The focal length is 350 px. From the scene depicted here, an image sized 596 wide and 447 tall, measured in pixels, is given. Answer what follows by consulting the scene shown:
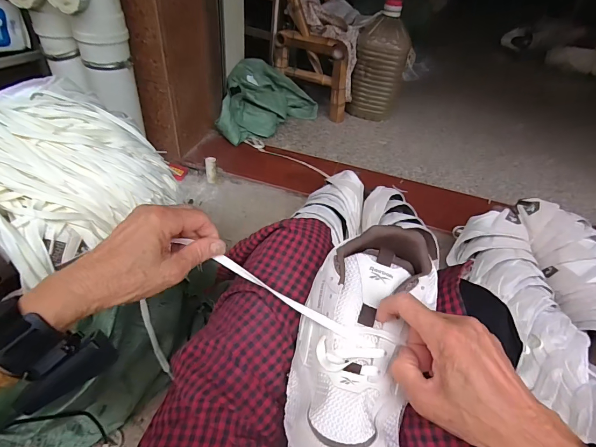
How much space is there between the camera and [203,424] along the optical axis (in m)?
0.329

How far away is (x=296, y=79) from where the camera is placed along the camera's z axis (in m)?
1.390

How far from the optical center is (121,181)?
1.438 feet

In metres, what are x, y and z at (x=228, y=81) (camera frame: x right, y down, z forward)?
(-0.239, -0.490, 1.205)

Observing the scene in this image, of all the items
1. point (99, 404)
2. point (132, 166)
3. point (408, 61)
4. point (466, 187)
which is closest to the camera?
point (132, 166)

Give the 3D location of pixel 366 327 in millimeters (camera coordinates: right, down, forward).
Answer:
(64, 98, 327)

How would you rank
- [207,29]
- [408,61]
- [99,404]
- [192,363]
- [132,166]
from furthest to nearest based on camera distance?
[408,61] → [207,29] → [99,404] → [132,166] → [192,363]

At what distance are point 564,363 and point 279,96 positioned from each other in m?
1.141

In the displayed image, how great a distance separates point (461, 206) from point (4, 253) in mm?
1073

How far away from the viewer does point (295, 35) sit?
49.24 inches

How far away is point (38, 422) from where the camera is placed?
460 mm

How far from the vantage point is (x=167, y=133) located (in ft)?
3.422

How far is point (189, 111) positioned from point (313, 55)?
51.5cm

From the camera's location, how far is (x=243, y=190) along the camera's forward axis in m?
1.065

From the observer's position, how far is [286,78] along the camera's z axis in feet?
4.524

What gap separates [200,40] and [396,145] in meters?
0.743

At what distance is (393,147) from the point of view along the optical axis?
127.8 cm

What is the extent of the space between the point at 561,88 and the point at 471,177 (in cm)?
165.9

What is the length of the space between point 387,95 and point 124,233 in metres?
1.257

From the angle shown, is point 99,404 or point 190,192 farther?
point 190,192

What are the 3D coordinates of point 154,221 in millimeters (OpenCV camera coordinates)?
(-122, -2, 298)
